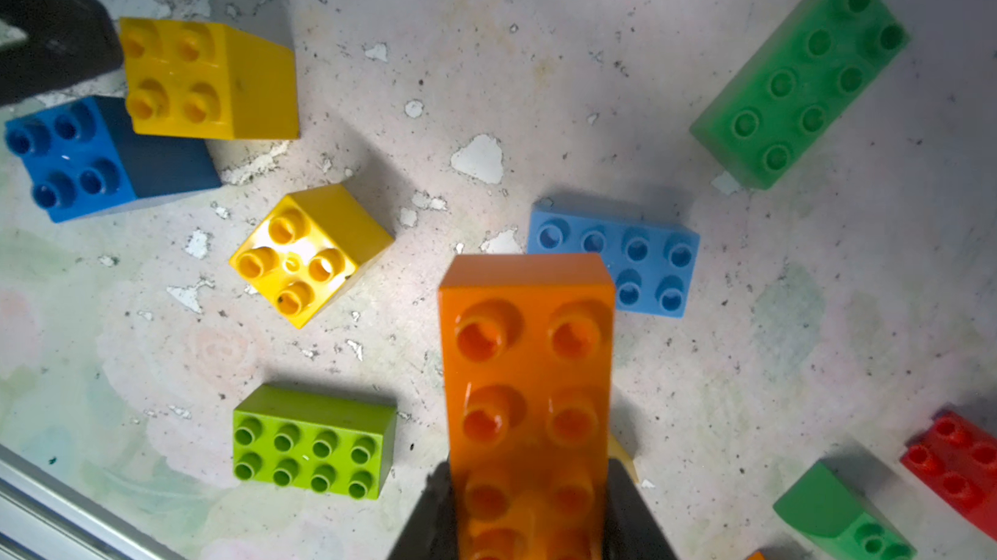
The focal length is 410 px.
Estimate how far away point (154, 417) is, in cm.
19.4
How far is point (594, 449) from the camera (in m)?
0.079
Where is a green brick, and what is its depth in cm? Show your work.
Position in the image: (312, 441)
Edges: (234, 429), (391, 455)
Size in the image = sqrt((391 - 234)^2 + (455 - 429)^2) = 159 px
Actual size ≈ 6.5 cm
Depth = focal length * actual size / size in the image = 410 * 6.5 / 159 = 16.8 cm
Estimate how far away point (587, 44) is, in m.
0.156
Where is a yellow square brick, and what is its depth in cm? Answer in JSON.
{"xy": [210, 78], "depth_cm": 12.3}
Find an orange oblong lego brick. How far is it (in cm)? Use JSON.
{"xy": [527, 310], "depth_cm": 7.2}
